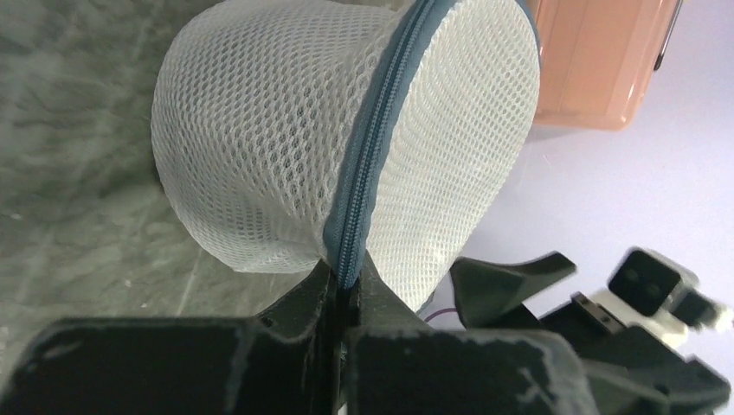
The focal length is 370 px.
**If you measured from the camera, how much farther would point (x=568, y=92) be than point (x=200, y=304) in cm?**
14.4 cm

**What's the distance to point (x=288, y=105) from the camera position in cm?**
11.9 cm

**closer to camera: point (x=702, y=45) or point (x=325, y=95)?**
point (x=325, y=95)

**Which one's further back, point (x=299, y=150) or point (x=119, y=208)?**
point (x=119, y=208)

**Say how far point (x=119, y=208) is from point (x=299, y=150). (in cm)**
11.1 cm

